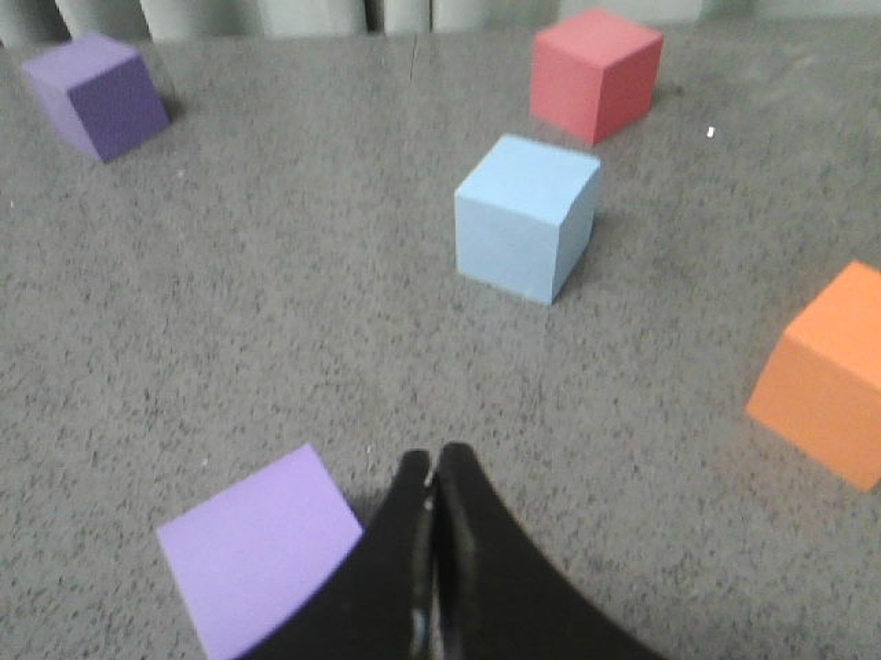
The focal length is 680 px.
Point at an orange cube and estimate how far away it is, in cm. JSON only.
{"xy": [829, 374], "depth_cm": 27.6}
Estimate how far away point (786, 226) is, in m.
0.411
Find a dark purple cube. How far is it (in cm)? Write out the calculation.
Position in the image: (98, 95)
Edges: (71, 42), (126, 151)
Span in the image = √((126 − 71)² + (151 − 42)²) = 122 px
Real span ≈ 8.3 cm
Depth = focal length × real span ÷ span in the image = 680 × 8.3 ÷ 122 = 46.3 cm
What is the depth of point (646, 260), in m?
0.398
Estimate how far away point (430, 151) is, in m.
0.481
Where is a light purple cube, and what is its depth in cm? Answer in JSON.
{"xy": [260, 542], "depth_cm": 23.7}
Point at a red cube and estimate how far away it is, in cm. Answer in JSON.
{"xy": [598, 73], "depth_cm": 43.6}
